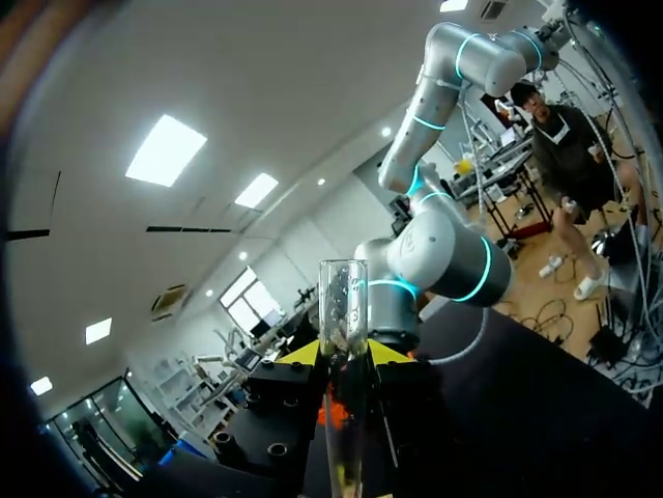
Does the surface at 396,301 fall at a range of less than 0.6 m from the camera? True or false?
True.
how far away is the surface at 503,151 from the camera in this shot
2.312 m.
